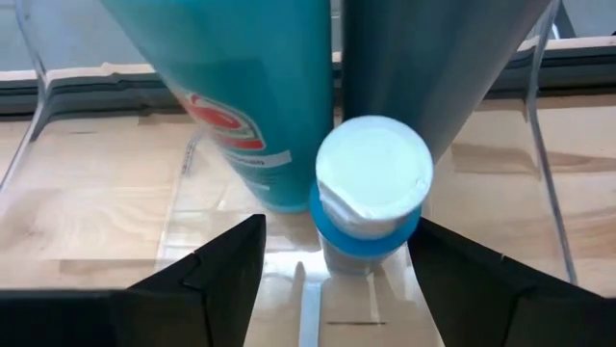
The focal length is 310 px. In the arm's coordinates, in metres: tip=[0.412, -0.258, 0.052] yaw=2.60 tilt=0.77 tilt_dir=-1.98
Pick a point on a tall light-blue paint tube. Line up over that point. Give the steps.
Tall light-blue paint tube: pixel (252, 96)
Going straight down, the gripper lands at: (338, 228)
Error right in the image: about -0.017 m
Error up in the image: about 0.019 m
Image right, in the arm's axes = (cos(yaw), sin(yaw)) = (cos(2.60), sin(2.60)) = (-0.857, 0.516)
Image up, in the arm's axes = (-sin(yaw), cos(yaw)) = (-0.516, -0.857)
Move = error right * image right + error up * image up = -0.017 * (-0.857, 0.516) + 0.019 * (-0.516, -0.857) = (0.005, -0.025) m
New position = tip + move = (0.412, -0.258) + (0.005, -0.025) = (0.417, -0.283) m
Length of the move = sqrt(0.005^2 + (-0.025)^2) = 0.025 m
Already lined up (within 0.02 m)? 0.025 >= 0.02, so no
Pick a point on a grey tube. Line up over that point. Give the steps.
Grey tube: pixel (428, 67)
Going straight down, the gripper lands at: (338, 228)
Error right in the image: about 0.025 m
Error up in the image: about 0.028 m
Image right, in the arm's axes = (cos(yaw), sin(yaw)) = (cos(2.60), sin(2.60)) = (-0.857, 0.516)
Image up, in the arm's axes = (-sin(yaw), cos(yaw)) = (-0.516, -0.857)
Move = error right * image right + error up * image up = 0.025 * (-0.857, 0.516) + 0.028 * (-0.516, -0.857) = (-0.036, -0.011) m
New position = tip + move = (0.412, -0.258) + (-0.036, -0.011) = (0.376, -0.269) m
Length of the move = sqrt((-0.036)^2 + (-0.011)^2) = 0.038 m
Already lined up (within 0.02 m)? 0.038 >= 0.02, so no
